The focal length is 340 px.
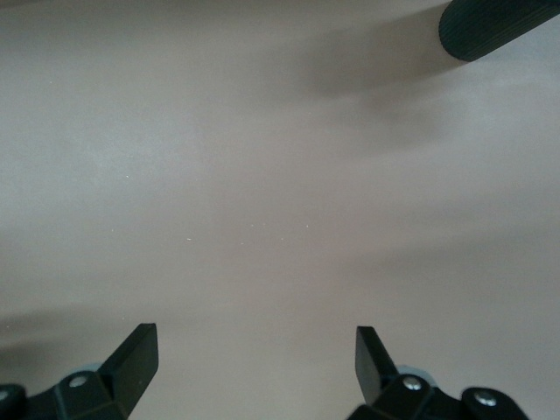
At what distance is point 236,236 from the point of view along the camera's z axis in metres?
0.567

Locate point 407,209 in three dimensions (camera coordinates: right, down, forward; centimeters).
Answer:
(20.6, -0.3, 55.6)

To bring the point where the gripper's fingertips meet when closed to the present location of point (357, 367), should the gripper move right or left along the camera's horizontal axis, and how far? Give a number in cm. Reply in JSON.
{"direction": "right", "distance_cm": 4.3}

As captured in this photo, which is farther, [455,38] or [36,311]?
[36,311]

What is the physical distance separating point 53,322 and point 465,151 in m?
0.761

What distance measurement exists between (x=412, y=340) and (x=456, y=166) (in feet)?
1.009

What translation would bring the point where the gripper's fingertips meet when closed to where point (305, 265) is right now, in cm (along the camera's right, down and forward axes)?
(5.1, 3.2, 40.9)

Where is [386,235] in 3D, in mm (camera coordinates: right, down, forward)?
(173, 41, 563)

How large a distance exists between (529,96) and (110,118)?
2.185 feet

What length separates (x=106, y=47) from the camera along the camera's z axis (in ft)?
1.723

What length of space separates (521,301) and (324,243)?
356mm

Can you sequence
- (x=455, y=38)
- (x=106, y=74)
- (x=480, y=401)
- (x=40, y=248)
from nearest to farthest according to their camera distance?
1. (x=480, y=401)
2. (x=455, y=38)
3. (x=106, y=74)
4. (x=40, y=248)

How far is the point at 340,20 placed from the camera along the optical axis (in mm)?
514

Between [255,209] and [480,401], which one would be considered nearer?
[480,401]

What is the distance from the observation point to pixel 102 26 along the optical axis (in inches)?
20.49

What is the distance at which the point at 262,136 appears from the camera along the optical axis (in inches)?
21.34

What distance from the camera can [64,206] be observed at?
563mm

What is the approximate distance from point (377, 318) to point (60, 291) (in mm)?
554

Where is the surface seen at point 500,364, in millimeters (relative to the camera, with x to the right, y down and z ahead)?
(388, 272, 595)

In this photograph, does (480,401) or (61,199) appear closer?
(480,401)

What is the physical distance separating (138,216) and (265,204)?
214 millimetres

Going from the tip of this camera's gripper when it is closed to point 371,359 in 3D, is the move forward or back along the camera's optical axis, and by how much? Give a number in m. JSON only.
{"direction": "back", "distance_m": 0.043}

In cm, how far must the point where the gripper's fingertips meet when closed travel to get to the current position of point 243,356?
48.3

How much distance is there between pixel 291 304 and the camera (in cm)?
58.4

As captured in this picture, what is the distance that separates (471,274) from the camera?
57.1 cm

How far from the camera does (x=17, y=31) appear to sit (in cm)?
52.3

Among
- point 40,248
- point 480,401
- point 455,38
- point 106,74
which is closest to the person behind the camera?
point 480,401
